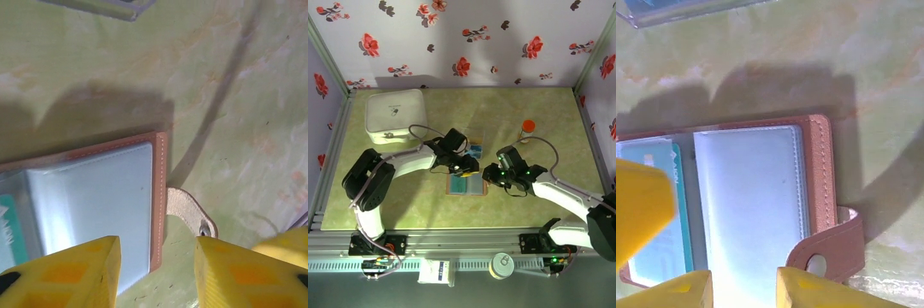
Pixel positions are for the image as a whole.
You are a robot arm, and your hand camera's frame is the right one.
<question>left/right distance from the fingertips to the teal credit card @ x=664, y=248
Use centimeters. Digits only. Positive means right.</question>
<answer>-4.5</answer>
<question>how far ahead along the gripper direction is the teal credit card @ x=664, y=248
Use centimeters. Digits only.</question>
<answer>8.7</answer>
